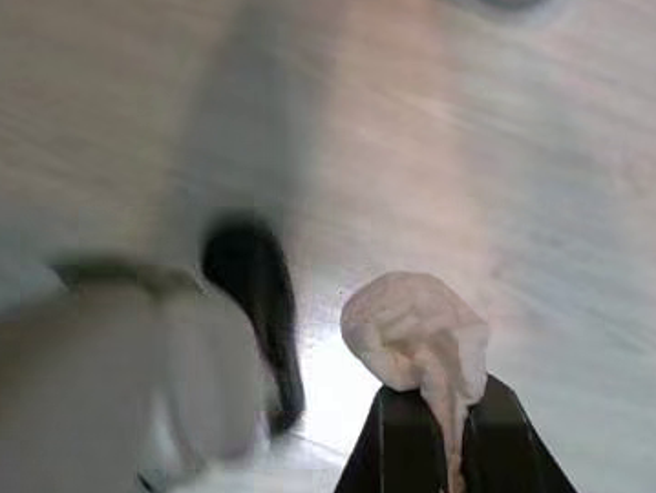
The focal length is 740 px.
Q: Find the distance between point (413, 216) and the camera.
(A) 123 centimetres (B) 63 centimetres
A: (B)
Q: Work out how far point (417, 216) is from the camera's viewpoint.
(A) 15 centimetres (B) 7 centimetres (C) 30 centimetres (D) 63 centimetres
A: (D)
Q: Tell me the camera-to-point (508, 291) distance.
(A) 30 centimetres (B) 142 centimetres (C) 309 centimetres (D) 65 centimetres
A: (D)
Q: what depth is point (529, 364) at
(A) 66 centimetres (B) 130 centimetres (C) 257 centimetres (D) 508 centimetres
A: (A)
